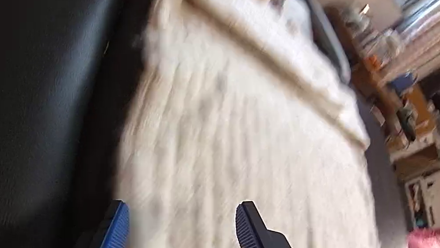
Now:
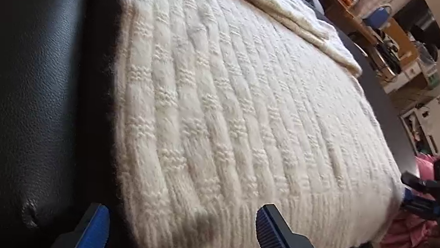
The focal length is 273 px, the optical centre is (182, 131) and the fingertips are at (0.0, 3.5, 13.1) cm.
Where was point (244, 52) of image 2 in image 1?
[251, 127]
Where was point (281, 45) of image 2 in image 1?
[292, 118]
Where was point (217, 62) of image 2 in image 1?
[221, 138]
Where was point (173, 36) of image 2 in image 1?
[185, 108]
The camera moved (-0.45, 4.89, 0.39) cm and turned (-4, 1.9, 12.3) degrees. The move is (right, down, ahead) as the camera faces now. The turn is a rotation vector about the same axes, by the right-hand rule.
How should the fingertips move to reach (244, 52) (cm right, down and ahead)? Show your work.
Match in image 1: (251, 127)
Lens distortion: too large to triangulate
Depth ≈ 25.2 cm
Right of the camera ≈ 6.0 cm
Down from the camera ≈ -7.7 cm
Offset = (right, down, depth) - fingertips = (6.0, -7.7, 25.2) - (0.0, 3.5, 13.1) = (6.0, -11.2, 12.1) cm
Between the fingers? no
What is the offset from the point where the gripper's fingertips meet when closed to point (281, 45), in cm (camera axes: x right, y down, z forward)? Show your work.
Match in image 1: (292, 118)
Lens distortion: too large to triangulate
Depth ≈ 31.9 cm
Right of the camera ≈ 12.7 cm
Down from the camera ≈ -10.9 cm
Offset = (right, down, depth) - fingertips = (12.7, -10.9, 31.9) - (0.0, 3.5, 13.1) = (12.7, -14.4, 18.8) cm
Between the fingers? no
